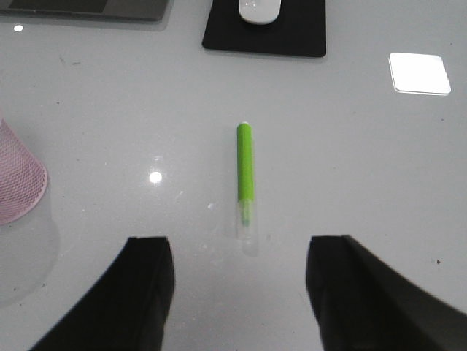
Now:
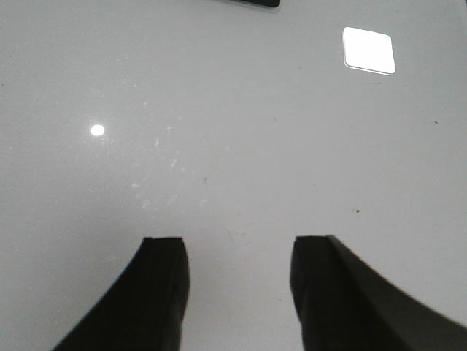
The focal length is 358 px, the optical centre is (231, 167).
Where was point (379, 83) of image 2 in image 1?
[437, 106]
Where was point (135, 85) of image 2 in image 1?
[193, 143]
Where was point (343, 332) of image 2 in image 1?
on the gripper
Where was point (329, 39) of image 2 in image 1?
[376, 70]
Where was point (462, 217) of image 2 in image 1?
out of view
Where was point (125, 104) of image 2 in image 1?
[187, 163]
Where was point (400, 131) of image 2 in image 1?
out of view
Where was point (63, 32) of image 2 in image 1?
[125, 104]
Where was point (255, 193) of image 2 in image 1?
hidden
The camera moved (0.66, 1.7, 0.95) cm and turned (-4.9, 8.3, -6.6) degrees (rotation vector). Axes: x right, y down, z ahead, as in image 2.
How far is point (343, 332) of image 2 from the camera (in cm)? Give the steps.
In image 1: it moves with the camera, so can't triangulate
Estimated depth: about 7.7 cm
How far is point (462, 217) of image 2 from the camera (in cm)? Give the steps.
In image 1: out of view, so can't triangulate
Estimated depth: about 36.8 cm
